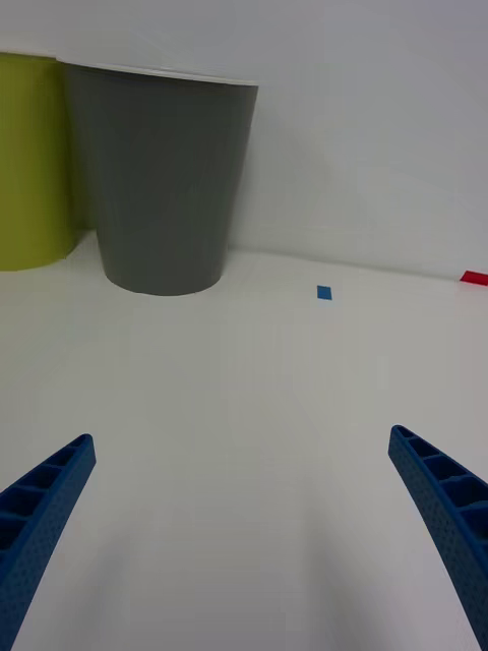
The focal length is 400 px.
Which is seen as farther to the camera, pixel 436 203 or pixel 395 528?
pixel 436 203

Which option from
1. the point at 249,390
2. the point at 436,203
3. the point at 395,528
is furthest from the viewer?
the point at 436,203

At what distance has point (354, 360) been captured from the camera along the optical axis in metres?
0.415

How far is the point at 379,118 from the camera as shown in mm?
515

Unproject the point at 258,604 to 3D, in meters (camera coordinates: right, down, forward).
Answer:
(0.010, 0.148, 0.212)

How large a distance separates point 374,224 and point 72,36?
47.0cm

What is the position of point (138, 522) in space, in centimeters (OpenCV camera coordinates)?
(-6.2, 11.8, 24.2)

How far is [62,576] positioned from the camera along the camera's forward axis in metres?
0.212

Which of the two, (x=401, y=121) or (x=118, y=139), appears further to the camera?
(x=401, y=121)

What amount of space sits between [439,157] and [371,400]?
375mm

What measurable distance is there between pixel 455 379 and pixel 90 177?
17.18 inches

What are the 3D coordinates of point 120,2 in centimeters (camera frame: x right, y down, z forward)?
(-14.1, -38.5, 46.6)

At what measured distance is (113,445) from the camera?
288mm

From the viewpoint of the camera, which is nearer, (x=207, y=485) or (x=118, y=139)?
(x=207, y=485)

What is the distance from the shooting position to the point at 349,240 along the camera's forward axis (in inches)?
24.15

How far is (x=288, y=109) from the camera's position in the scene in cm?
51.7

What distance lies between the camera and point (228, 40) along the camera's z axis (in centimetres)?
47.9

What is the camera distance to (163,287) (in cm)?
47.4

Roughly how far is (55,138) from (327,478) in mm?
457

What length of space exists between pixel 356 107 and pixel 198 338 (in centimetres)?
36.5

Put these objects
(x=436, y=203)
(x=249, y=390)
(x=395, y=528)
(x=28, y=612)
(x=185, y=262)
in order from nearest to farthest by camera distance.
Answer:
(x=28, y=612), (x=395, y=528), (x=249, y=390), (x=185, y=262), (x=436, y=203)

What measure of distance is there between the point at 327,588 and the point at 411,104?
0.542 metres

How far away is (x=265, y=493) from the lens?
10.63 inches
